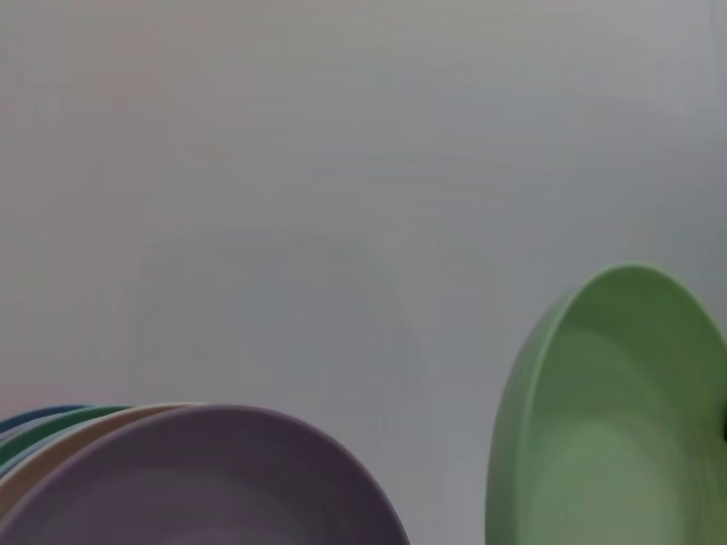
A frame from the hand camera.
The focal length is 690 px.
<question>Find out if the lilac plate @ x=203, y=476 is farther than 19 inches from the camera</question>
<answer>no</answer>
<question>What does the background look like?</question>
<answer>It is a plain, smooth, pale grey surface with faint shadows on it.</answer>
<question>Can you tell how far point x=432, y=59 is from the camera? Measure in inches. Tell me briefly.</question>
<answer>Roughly 26.0 inches from the viewpoint.</answer>
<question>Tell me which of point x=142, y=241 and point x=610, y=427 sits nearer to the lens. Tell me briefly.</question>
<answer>Point x=610, y=427, it seems.</answer>
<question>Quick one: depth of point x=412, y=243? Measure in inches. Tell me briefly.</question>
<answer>The depth is 24.3 inches.</answer>
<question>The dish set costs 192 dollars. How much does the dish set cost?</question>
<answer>The dish set costs 192 dollars.</answer>
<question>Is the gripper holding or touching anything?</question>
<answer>No gripper fingers can be clearly seen, so it's not possible to tell whether it is holding anything.</answer>
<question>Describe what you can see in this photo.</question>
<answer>A row of round dishes in different colours stands on edge at the lower left, with a dull purple one in front. A separate light green dish is tilted at the right. Behind them is a plain, pale grey surface with soft shadows.</answer>
